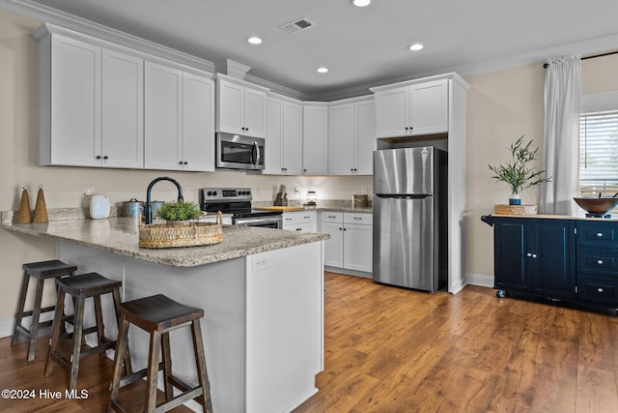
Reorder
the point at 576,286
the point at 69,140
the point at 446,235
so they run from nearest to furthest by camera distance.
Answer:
the point at 69,140 < the point at 576,286 < the point at 446,235

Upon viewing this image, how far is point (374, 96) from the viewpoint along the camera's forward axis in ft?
15.4

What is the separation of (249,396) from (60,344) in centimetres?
190

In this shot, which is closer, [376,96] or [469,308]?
[469,308]

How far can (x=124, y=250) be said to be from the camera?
63.7 inches

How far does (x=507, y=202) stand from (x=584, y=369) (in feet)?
7.44

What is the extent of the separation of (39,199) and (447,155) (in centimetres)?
411

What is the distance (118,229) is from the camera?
2467 millimetres

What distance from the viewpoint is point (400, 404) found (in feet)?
6.48

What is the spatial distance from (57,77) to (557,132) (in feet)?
15.5

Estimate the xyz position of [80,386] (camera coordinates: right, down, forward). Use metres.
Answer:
(-1.36, 1.07, 2.17)

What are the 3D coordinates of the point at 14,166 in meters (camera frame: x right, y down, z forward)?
(-2.34, -0.32, 2.90)

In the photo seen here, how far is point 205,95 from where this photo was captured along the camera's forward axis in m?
3.92

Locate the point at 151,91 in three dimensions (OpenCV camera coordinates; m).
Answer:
(-1.49, -1.09, 3.44)

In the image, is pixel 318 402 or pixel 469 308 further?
pixel 469 308

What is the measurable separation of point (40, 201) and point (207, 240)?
204cm

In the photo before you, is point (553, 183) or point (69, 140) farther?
point (553, 183)

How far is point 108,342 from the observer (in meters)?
2.26

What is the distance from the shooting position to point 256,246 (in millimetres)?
1675

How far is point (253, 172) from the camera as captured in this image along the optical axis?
189 inches

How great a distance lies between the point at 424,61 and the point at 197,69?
8.54 ft

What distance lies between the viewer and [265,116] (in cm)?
464

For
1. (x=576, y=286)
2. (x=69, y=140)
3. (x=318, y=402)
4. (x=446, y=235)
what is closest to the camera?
(x=318, y=402)
